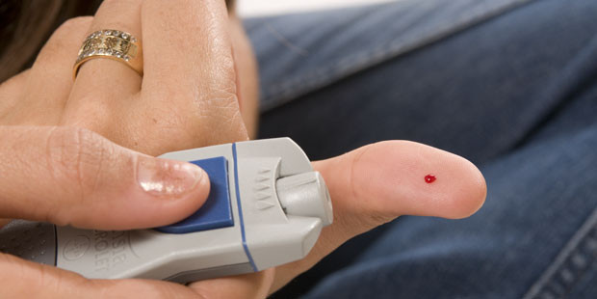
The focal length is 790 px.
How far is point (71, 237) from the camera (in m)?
0.179
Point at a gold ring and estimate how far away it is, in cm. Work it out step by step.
Location: (111, 49)
Endpoints: (79, 50), (141, 49)
Span in pixels = sqrt((141 - 79)**2 + (50 - 49)**2) = 62 px
Real span ~ 1.7 cm
Distance from the camera = focal length * real span / span in pixels = 790 * 1.7 / 62 = 21.7 cm
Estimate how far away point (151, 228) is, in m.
0.176
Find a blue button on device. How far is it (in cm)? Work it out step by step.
Location: (213, 203)
Endpoints: (194, 231), (225, 158)
Span in pixels = sqrt((225 - 194)**2 + (231 - 158)**2) = 79 px
Real span ~ 1.8 cm
Distance from the camera = focal length * real span / span in pixels = 790 * 1.8 / 79 = 18.0 cm
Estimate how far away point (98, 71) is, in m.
0.216
